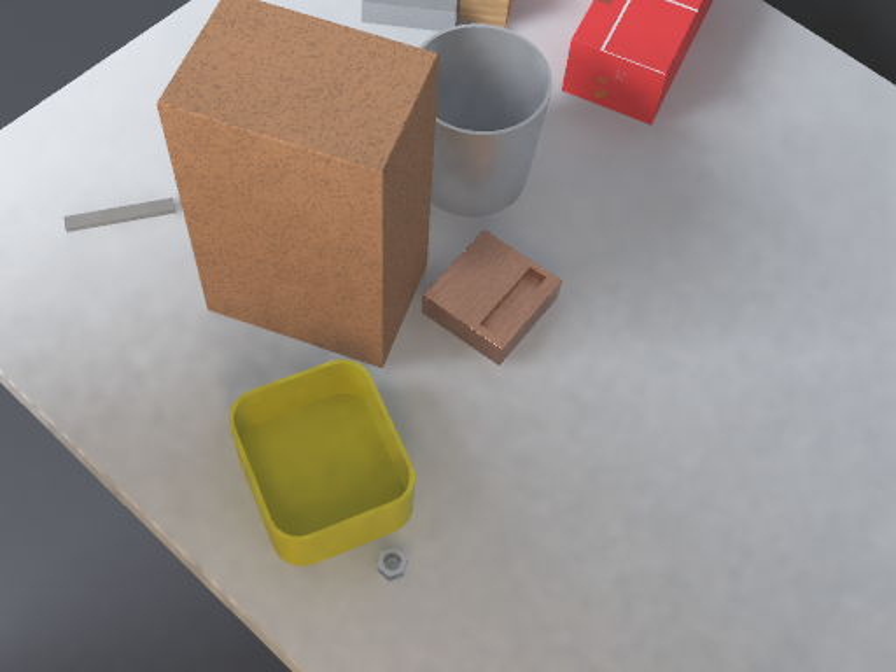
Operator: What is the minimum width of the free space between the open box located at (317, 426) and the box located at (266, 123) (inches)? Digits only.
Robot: 0.9
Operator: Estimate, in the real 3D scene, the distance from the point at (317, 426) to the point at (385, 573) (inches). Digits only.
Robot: 4.2
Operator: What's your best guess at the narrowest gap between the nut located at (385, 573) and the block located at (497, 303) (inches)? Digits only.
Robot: 5.6
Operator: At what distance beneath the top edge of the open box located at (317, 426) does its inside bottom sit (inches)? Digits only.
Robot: 1.6
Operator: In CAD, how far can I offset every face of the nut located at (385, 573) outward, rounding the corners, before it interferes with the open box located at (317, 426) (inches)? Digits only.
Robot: 0.4
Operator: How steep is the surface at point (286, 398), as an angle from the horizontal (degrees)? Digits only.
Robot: 90
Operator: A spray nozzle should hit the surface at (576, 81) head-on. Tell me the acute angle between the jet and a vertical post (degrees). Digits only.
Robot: 90
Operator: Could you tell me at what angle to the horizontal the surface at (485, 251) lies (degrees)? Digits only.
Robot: 0
